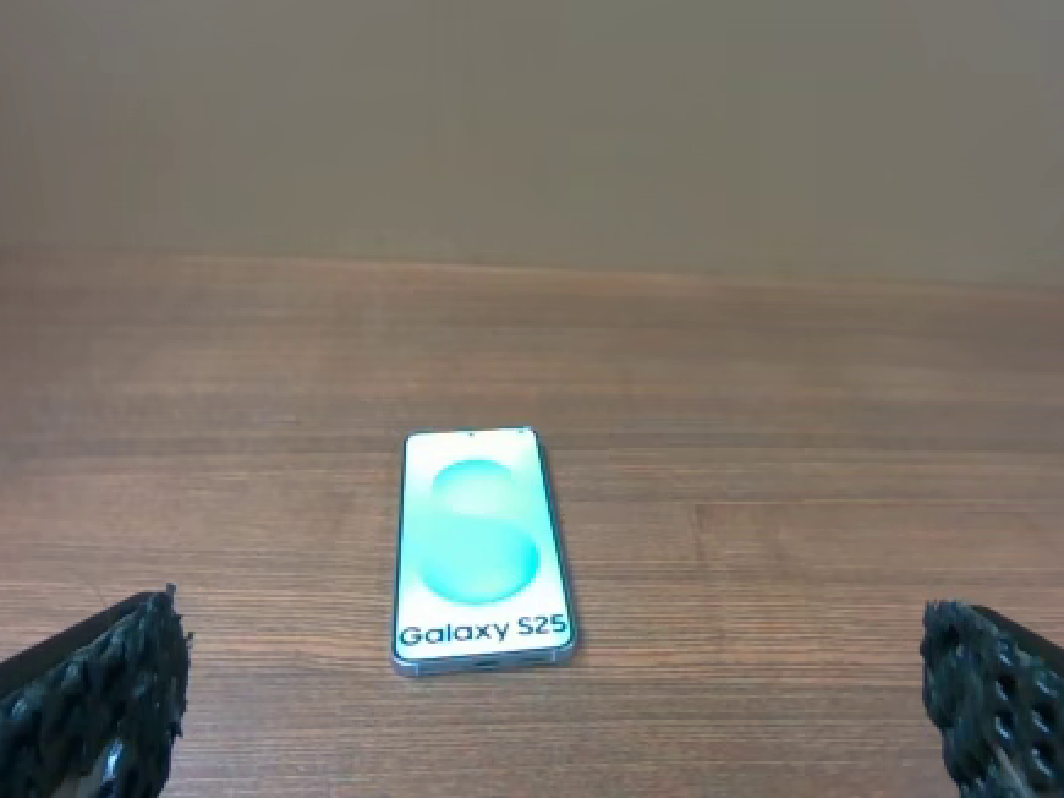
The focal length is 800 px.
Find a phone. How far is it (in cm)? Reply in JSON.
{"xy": [480, 618], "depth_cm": 30.8}
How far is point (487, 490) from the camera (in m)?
0.377
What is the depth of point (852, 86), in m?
0.565
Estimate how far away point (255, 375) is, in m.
0.475
